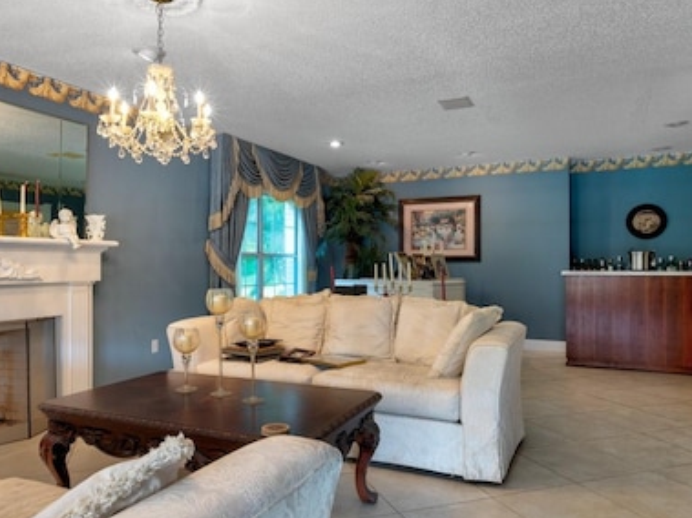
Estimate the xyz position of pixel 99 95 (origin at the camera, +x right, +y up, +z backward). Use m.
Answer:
(-1.85, 1.23, -3.96)

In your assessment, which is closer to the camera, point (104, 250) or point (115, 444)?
point (115, 444)

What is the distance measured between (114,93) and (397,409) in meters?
2.12

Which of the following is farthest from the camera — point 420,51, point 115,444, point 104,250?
point 104,250

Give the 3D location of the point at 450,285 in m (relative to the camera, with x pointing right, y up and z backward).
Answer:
(1.20, -0.30, -6.48)

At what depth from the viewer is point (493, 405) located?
278cm

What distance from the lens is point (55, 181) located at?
12.0ft

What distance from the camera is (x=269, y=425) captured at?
1.97m

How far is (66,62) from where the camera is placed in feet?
10.8

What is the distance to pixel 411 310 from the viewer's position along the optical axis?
12.1ft

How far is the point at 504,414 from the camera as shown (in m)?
2.89

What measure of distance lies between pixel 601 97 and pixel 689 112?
0.99 m

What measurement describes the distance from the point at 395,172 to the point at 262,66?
422cm

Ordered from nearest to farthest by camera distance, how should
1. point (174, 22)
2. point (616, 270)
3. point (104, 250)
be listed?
point (174, 22), point (104, 250), point (616, 270)

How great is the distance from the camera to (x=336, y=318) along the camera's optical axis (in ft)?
12.5

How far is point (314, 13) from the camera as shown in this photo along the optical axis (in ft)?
8.78

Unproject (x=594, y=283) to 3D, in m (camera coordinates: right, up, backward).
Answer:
(2.63, -0.25, -6.02)

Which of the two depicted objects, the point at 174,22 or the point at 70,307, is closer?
the point at 174,22

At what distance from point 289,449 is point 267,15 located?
2.24 m

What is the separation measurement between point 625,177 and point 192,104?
524 cm

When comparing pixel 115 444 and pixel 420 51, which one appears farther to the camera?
pixel 420 51

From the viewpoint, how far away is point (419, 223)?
24.3 ft

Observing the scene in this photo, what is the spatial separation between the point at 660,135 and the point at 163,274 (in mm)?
4870
